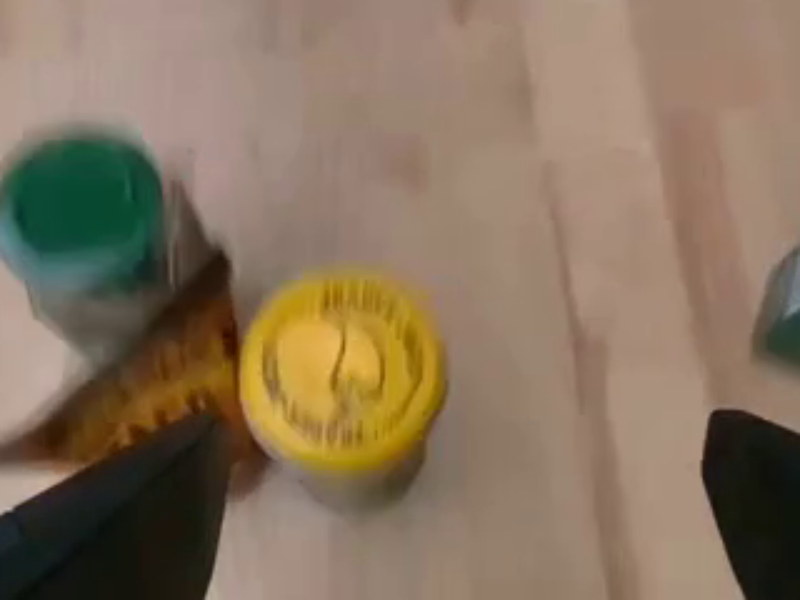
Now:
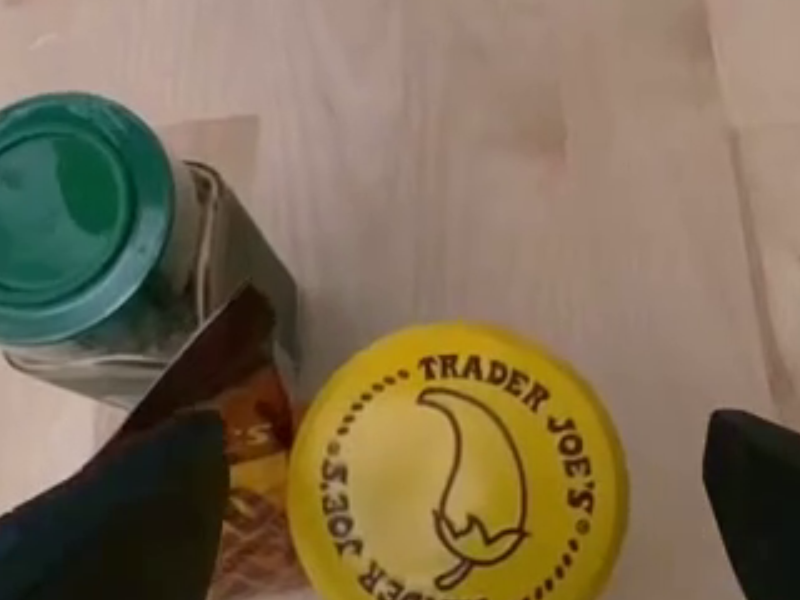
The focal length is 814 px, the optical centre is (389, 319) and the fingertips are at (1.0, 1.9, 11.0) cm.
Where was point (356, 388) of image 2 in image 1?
[281, 311]
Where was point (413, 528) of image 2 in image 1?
[317, 389]
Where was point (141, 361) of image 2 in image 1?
[129, 307]
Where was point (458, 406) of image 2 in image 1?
[343, 321]
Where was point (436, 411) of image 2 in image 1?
[330, 324]
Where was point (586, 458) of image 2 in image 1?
[418, 350]
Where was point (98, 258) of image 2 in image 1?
[111, 235]
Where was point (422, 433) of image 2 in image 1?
[321, 336]
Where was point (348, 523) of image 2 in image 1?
[277, 387]
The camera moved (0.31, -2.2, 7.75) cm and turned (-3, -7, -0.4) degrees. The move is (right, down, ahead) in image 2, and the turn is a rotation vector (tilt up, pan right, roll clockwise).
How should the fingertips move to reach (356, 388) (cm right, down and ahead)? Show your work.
In image 1: (281, 311)
Lens distortion: small
Without the rotation = (281, 311) rotated by (3, 7, 0.4) degrees = (381, 268)
Shift in y = 268 - 388 = -120 px
Pixels from centre = 268 - 319 = -51 px
Depth = (focal length * move down - pixels from centre * move ahead) / shift = (814 * (-2.2) - (-51) * 7.75) / (-120) = (-1790.8 - (-395.25)) / (-120) = -1395.55 / (-120) = 11.6 cm
Right of the camera = (x - centre x) * depth / focal length = (356 - 389) * 11.6 / 814 = -0.5 cm
Down from the camera = (y - centre y) * depth / focal length = (388 - 319) * 11.6 / 814 = 1.0 cm
Offset = (right, down, depth) - fingertips = (-0.5, 1.0, 11.6) - (1.0, 1.9, 11.0) = (-1.5, -0.9, 0.6) cm
Is that point where the fingertips would close? maybe
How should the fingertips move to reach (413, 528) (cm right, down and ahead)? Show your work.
In image 1: (317, 389)
Lens distortion: small
Without the rotation = (317, 389) rotated by (3, 7, 0.4) degrees = (416, 346)
Shift in y = 346 - 528 = -182 px
Pixels from centre = 346 - 319 = 27 px
Depth = (focal length * move down - pixels from centre * move ahead) / shift = (814 * (-2.2) - 27 * 7.75) / (-182) = (-1790.8 - 209.25) / (-182) = -2000.05 / (-182) = 11.0 cm
Right of the camera = (x - centre x) * depth / focal length = (413 - 389) * 11.0 / 814 = 0.3 cm
Down from the camera = (y - centre y) * depth / focal length = (528 - 319) * 11.0 / 814 = 2.8 cm
Offset = (right, down, depth) - fingertips = (0.3, 2.8, 11.0) - (1.0, 1.9, 11.0) = (-0.7, 0.9, 0.0) cm
Is that point where the fingertips would close? yes
